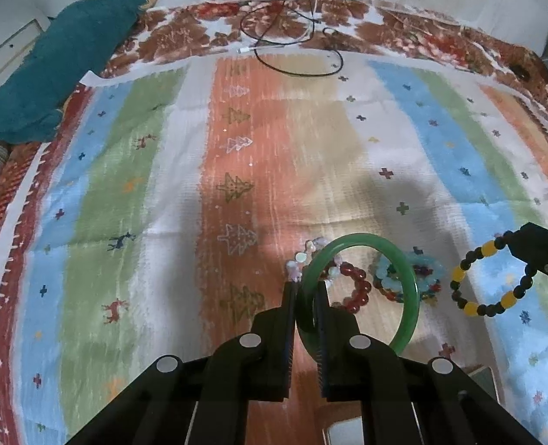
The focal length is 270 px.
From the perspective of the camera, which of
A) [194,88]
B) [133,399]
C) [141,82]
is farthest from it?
[141,82]

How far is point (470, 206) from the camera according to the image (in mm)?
285

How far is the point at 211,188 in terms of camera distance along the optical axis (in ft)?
0.99

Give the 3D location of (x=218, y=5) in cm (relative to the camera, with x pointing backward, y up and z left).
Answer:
(-59.9, 65.2, 19.0)

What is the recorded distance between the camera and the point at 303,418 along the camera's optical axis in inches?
7.07

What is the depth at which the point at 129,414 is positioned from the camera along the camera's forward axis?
46 mm

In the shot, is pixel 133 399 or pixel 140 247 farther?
pixel 140 247

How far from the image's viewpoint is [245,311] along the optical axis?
9.09 inches

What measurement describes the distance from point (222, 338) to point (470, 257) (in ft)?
0.70

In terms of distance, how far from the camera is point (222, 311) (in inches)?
9.04

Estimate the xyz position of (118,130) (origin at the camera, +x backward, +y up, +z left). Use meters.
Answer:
(-0.371, 0.150, 0.261)

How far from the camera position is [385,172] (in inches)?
12.51

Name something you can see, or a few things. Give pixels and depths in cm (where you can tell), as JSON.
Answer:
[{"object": "teal cloth", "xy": [60, 66]}, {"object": "striped cloth", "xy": [125, 183], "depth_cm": 31.3}, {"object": "light blue multicoloured bracelet", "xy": [427, 276]}]

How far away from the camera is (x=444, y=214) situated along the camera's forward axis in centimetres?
28.1

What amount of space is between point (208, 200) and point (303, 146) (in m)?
0.14

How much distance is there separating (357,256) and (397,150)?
0.18 metres

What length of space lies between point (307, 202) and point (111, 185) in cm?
26.0

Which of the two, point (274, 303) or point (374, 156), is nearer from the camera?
point (274, 303)
